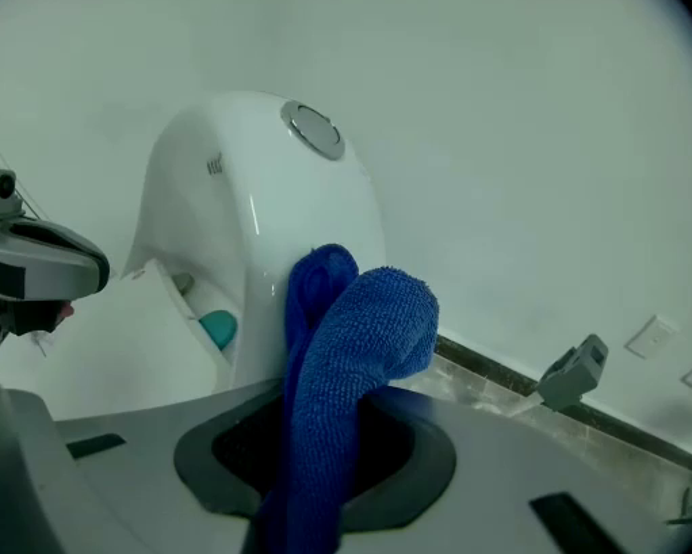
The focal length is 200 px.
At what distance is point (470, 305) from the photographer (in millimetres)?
445

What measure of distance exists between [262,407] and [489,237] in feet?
1.418

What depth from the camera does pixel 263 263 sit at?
0.337 ft

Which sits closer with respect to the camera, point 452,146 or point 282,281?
point 282,281

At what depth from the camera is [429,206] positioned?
15.16 inches

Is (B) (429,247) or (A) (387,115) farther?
(B) (429,247)

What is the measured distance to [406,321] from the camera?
89 mm

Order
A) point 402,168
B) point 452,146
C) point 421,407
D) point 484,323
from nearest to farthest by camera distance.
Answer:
point 421,407 → point 452,146 → point 402,168 → point 484,323

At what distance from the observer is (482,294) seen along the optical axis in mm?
416

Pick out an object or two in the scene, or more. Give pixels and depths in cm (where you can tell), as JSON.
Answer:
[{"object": "toilet", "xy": [240, 197]}, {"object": "cloth", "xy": [347, 344], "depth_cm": 8.1}]

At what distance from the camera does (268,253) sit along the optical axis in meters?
0.103

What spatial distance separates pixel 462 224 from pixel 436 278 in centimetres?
14.1

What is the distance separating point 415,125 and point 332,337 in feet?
1.259

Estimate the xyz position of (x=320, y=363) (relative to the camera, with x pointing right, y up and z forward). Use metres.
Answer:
(-0.010, -0.035, 0.078)

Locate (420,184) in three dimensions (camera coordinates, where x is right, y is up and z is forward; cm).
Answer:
(14.5, 17.6, 37.1)

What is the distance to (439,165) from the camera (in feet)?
1.085

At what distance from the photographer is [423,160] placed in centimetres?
34.0

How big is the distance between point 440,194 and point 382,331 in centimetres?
36.6
